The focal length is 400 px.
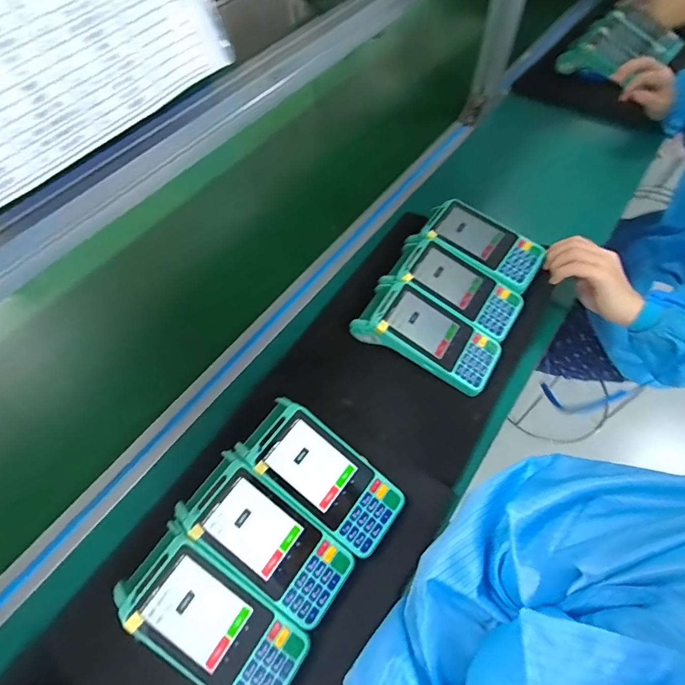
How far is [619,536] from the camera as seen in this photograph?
234 mm

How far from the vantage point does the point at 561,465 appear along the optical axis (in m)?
0.310

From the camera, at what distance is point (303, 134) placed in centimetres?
98.9

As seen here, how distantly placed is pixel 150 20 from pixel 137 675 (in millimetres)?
495

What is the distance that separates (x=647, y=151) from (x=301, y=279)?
0.566 meters

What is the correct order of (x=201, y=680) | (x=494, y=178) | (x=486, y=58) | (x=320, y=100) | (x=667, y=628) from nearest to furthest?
(x=667, y=628) → (x=201, y=680) → (x=486, y=58) → (x=494, y=178) → (x=320, y=100)

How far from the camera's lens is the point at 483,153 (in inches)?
32.26

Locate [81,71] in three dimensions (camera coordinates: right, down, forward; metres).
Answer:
(-0.150, -0.156, 0.232)

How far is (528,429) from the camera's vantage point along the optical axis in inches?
45.80

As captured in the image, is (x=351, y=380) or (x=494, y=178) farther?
(x=494, y=178)

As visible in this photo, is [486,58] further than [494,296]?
Yes

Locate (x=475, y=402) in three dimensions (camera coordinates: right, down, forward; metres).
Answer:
(0.152, 0.068, 0.462)

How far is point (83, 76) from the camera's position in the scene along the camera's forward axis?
23.3 centimetres

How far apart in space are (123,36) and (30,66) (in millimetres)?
57

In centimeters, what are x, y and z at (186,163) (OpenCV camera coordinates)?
(-17.8, -20.5, 46.2)

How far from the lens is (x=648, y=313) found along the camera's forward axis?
0.448m

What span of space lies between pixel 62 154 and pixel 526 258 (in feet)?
1.569

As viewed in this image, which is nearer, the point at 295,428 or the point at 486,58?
the point at 295,428

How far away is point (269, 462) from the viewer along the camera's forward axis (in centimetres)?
38.7

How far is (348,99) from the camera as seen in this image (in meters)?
0.923

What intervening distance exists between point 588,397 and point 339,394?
2.046 feet

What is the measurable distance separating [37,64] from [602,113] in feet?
2.688

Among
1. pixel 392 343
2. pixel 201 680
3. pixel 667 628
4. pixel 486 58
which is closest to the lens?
pixel 667 628
